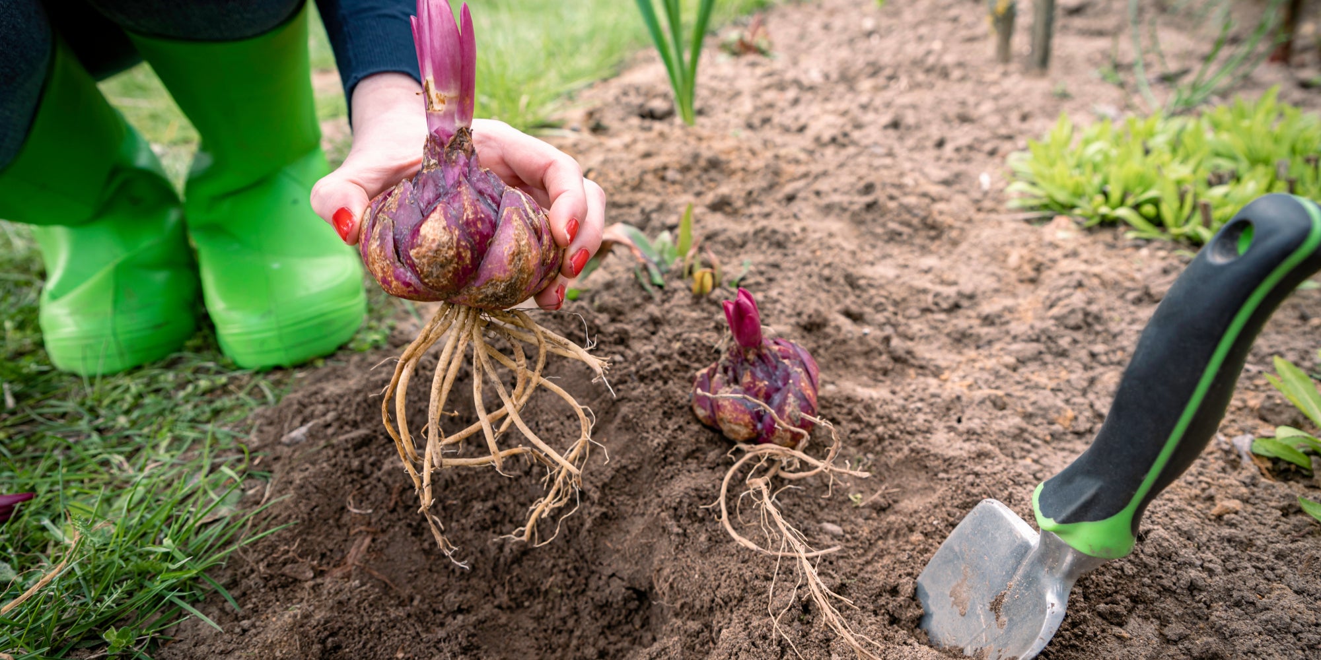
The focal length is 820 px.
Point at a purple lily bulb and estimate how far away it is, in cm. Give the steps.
Position in the image: (757, 381)
Edges: (738, 289), (771, 441)
Size in the image = √((771 - 738)² + (441 - 289)²) = 156 px
True size ≈ 8.5 cm
Depth = focal length × true size / size in the image = 820 × 8.5 / 156 = 44.7 cm
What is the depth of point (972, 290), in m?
0.627
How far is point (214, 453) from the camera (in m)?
0.503
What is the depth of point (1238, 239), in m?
0.273
